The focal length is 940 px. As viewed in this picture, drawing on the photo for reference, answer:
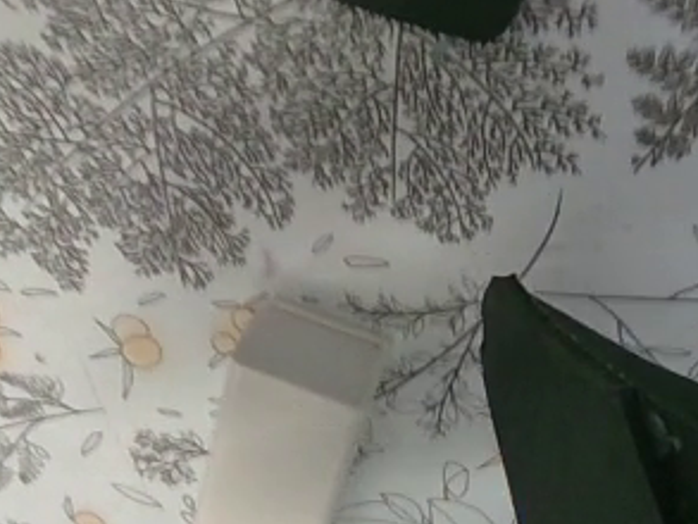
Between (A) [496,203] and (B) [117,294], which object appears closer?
(A) [496,203]

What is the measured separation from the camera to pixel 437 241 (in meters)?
0.189

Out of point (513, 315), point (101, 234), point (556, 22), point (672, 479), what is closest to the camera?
point (672, 479)

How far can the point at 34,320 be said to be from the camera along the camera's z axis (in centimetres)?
22.6

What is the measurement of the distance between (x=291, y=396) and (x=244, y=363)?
0.037 ft

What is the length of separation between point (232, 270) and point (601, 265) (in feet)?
0.248

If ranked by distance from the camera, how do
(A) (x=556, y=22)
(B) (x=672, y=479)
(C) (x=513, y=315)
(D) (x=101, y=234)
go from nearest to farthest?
(B) (x=672, y=479), (C) (x=513, y=315), (A) (x=556, y=22), (D) (x=101, y=234)

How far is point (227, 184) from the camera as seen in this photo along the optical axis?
194 millimetres

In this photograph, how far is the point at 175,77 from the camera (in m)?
0.185

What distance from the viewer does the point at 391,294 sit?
0.198 meters

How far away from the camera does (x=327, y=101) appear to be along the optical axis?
0.180m

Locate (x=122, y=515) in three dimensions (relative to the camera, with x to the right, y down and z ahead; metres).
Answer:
(-0.061, 0.068, 0.252)

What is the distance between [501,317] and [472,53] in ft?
0.165

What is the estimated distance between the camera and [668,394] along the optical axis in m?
0.105

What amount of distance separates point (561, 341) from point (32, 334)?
0.493 feet

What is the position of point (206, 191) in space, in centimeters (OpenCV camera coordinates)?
(-3.0, -1.5, 19.6)

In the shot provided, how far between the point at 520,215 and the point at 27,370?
0.131m

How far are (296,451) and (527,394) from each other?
70mm

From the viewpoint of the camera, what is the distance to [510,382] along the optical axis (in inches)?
5.58

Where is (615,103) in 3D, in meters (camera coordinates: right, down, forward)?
(0.046, -0.028, 0.168)

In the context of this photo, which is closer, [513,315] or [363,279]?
[513,315]

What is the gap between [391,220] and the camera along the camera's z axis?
0.622ft

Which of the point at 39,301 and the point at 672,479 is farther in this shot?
the point at 39,301
